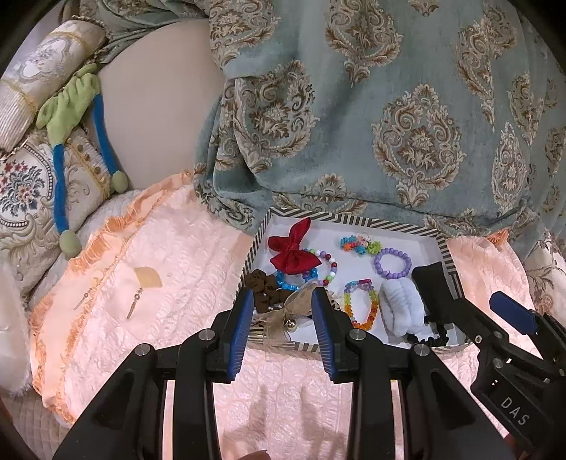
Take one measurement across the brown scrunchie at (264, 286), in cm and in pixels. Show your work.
Real size ≈ 5.3 cm
Edges: (256, 269), (276, 303)
Size in pixels = √((276 - 256)² + (303 - 269)²) = 39 px
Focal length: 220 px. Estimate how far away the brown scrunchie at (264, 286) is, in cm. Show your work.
Distance from the camera = focal length × real size / size in pixels = 220 × 5.3 / 39 = 29.9 cm
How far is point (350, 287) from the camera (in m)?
0.293
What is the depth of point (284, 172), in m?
0.419
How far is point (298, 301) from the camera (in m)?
0.253
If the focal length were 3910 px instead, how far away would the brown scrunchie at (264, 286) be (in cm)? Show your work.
Distance from the camera = focal length × real size / size in pixels = 3910 × 5.3 / 39 = 531.4 cm
